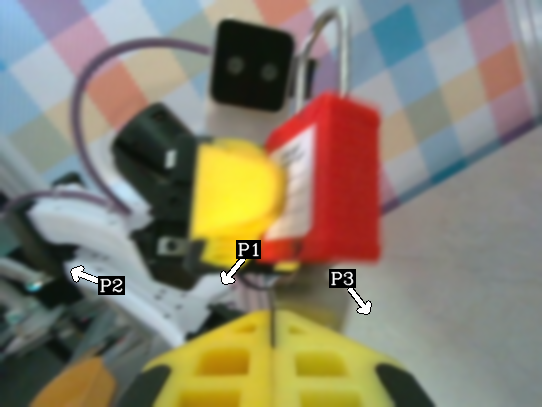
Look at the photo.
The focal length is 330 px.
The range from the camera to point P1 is 0.771 metres.
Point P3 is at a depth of 0.500 metres.
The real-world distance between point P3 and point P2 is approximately 0.417 metres.
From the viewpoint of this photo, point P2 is 0.430 metres away.
